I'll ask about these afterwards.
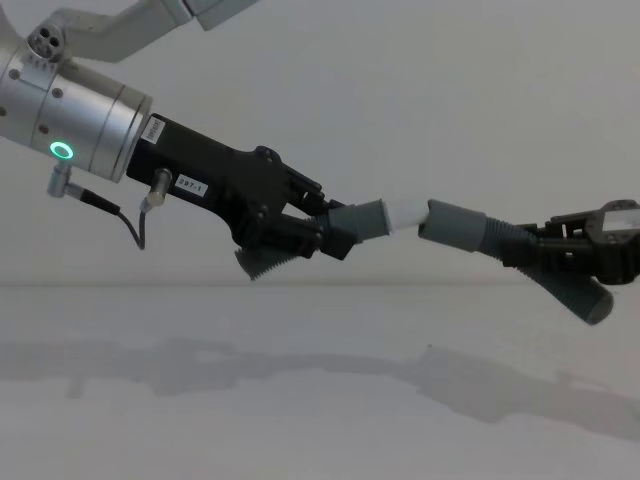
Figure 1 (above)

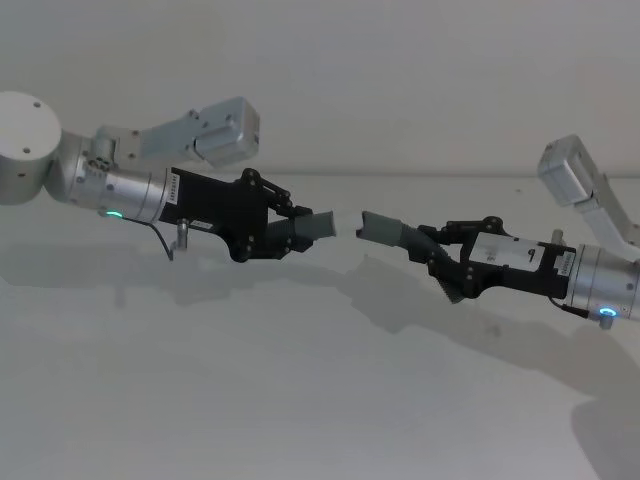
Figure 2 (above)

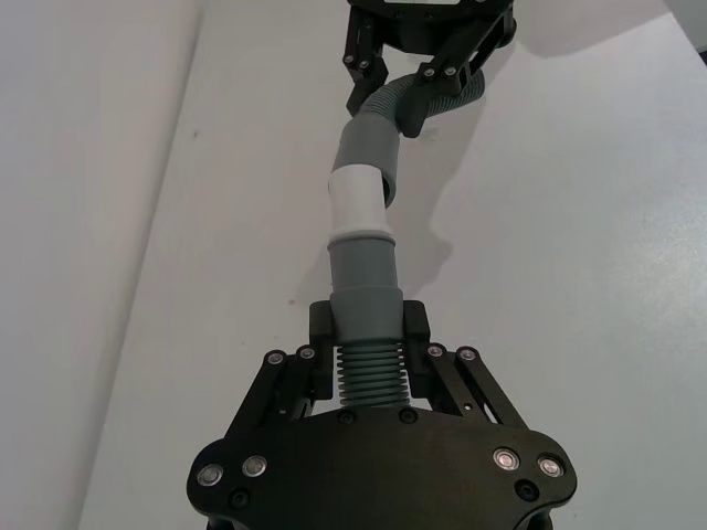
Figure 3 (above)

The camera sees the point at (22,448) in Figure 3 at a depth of 29.2 cm.
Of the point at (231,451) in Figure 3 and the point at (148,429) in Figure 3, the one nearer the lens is the point at (231,451) in Figure 3.
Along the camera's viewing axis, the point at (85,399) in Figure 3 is 31.9 cm out.
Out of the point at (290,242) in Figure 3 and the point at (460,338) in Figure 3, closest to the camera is the point at (460,338) in Figure 3.
